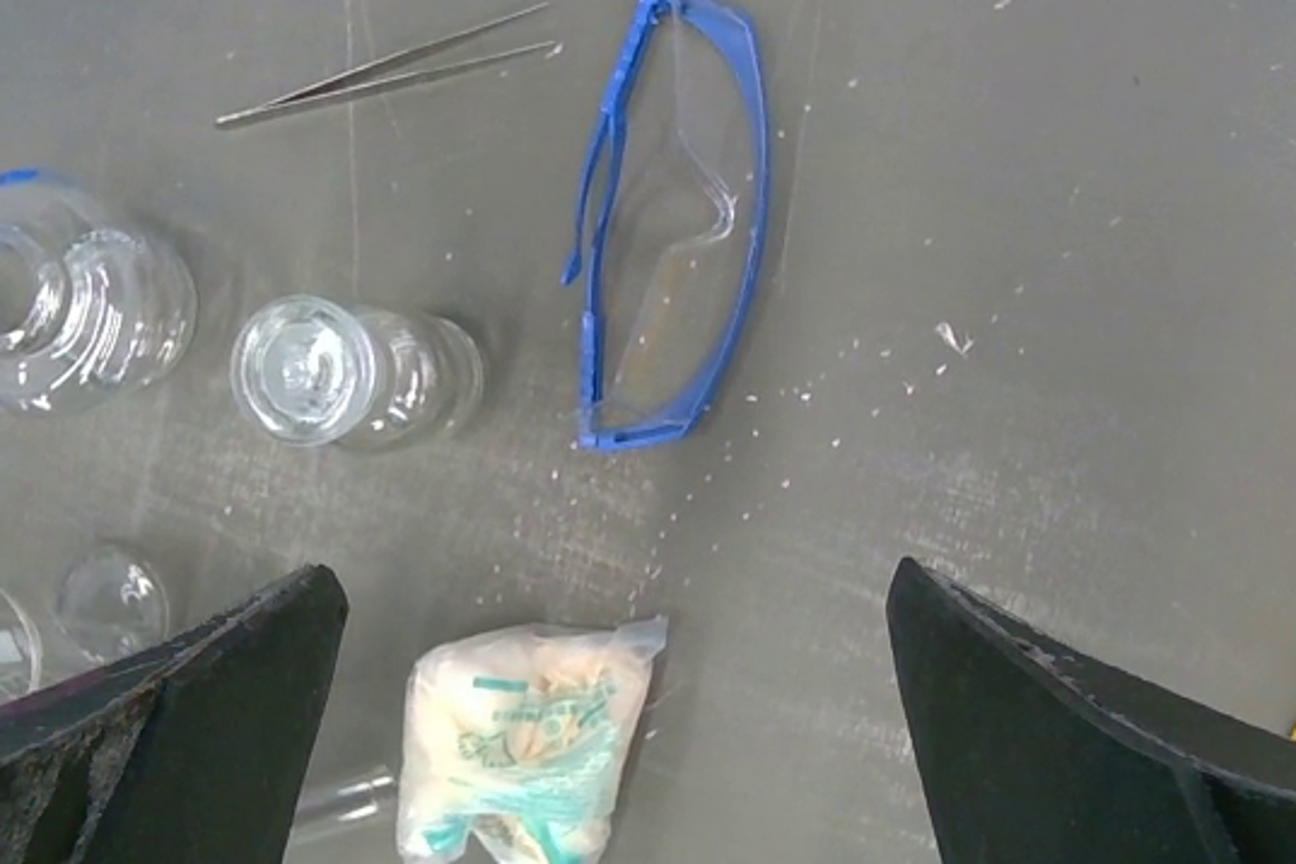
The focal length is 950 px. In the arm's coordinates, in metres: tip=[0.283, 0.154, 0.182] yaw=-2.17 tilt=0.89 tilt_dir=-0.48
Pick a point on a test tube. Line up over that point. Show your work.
Test tube: pixel (339, 804)
Going straight down, the gripper lands at: (694, 521)
Offset right in the image ≈ -0.128 m
Offset up in the image ≈ -0.105 m
Image right, in the arm's axes = (cos(yaw), sin(yaw)) = (cos(-2.17), sin(-2.17)) = (-0.564, -0.826)
Image up, in the arm's axes = (-sin(yaw), cos(yaw)) = (0.826, -0.564)
Move = offset right · image right + offset up · image up = -0.128 · (-0.564, -0.826) + (-0.105) · (0.826, -0.564) = (-0.015, 0.165) m
Goal = tip + move = (0.283, 0.154) + (-0.015, 0.165) = (0.268, 0.319) m
Length of the move = √((-0.015)² + 0.165²) = 0.166 m
Lined up to begin with (within 0.02 m)? 0.166 ≥ 0.02, so no
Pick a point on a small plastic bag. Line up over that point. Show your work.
Small plastic bag: pixel (522, 715)
Going straight down, the gripper lands at: (694, 521)
Offset right in the image ≈ -0.052 m
Offset up in the image ≈ -0.061 m
Image right, in the arm's axes = (cos(yaw), sin(yaw)) = (cos(-2.17), sin(-2.17)) = (-0.564, -0.826)
Image up, in the arm's axes = (-sin(yaw), cos(yaw)) = (0.826, -0.564)
Move = offset right · image right + offset up · image up = -0.052 · (-0.564, -0.826) + (-0.061) · (0.826, -0.564) = (-0.021, 0.077) m
Goal = tip + move = (0.283, 0.154) + (-0.021, 0.077) = (0.262, 0.231) m
Length of the move = √((-0.021)² + 0.077²) = 0.080 m
Lined up to begin with (within 0.02 m)? 0.080 ≥ 0.02, so no
